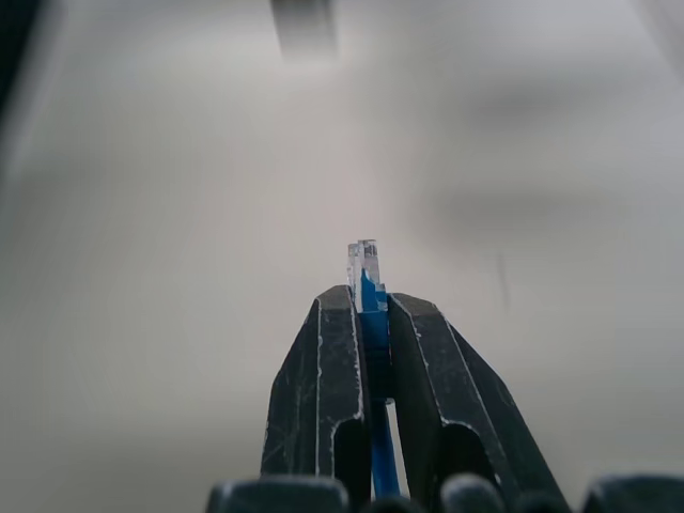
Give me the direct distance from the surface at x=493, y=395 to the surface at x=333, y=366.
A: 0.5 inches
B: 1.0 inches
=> B
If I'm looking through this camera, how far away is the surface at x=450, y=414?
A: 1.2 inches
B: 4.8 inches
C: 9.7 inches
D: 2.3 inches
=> D
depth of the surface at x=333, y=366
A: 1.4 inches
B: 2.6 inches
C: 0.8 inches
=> B
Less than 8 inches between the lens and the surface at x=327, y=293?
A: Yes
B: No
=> A
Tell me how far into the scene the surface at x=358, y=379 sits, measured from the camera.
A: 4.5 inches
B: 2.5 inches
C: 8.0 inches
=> B
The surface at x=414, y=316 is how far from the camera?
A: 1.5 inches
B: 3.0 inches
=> B
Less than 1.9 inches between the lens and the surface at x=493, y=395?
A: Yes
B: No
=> B
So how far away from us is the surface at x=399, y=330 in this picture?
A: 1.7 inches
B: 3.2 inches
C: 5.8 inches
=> B
